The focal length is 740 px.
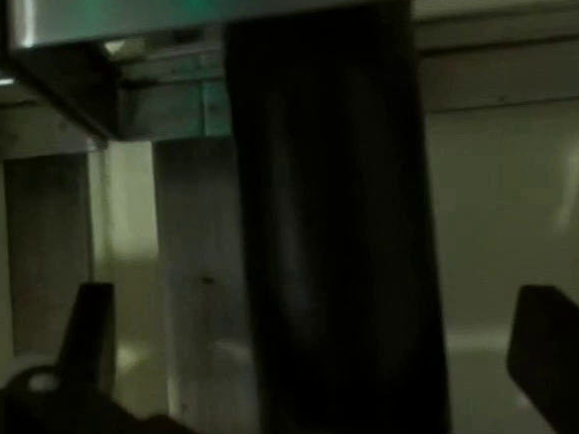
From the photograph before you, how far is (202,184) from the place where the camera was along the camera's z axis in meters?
0.215

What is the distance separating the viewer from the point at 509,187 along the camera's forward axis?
22.1 centimetres

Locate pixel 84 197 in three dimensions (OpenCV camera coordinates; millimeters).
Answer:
(-61, -6, 214)

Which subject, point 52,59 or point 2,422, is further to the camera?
point 52,59

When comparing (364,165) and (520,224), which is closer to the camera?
(364,165)

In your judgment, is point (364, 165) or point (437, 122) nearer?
point (364, 165)

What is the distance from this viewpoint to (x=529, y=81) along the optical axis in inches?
8.60

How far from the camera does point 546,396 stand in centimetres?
15.5

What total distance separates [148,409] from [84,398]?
109mm

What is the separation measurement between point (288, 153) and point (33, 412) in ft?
0.233

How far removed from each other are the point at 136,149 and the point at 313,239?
3.55 inches

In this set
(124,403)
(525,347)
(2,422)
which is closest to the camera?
(2,422)

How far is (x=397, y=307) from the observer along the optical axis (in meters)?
0.148

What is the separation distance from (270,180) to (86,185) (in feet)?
0.284

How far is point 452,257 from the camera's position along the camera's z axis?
22.0cm

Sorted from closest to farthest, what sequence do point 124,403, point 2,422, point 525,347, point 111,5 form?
1. point 2,422
2. point 111,5
3. point 525,347
4. point 124,403

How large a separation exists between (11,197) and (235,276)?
7.2 centimetres

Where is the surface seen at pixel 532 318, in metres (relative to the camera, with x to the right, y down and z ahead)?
(0.049, 0.021, 0.160)

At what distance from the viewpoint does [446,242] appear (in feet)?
0.723

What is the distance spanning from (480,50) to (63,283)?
13.7cm

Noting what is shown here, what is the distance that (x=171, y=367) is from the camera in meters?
0.211

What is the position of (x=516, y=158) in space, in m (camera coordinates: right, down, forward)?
(0.063, -0.016, 0.222)

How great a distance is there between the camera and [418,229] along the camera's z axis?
15.3 cm
